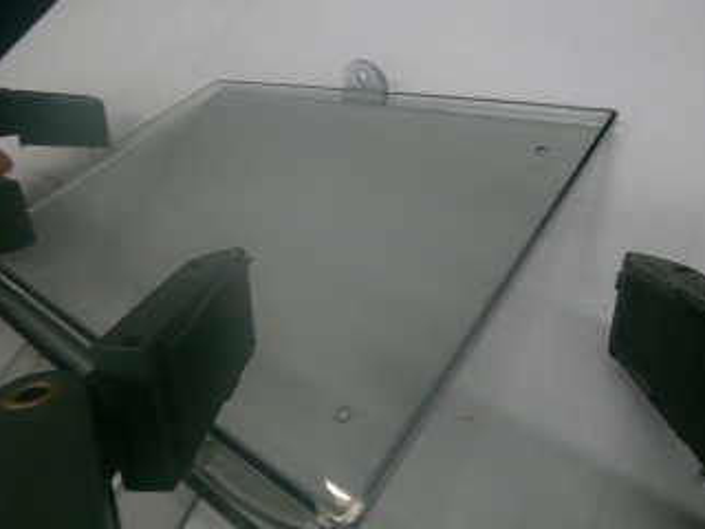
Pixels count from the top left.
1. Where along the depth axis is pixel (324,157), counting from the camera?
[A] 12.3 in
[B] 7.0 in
B
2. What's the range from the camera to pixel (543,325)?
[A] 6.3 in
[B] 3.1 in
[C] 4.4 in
C
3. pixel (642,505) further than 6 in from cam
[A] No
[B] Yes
A
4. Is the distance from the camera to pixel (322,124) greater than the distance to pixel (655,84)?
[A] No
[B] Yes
B
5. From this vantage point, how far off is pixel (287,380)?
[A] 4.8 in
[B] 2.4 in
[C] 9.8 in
A
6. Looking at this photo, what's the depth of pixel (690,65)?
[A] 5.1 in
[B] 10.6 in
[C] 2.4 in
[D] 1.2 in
A
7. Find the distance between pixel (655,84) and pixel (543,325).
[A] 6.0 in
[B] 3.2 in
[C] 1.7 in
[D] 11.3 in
B
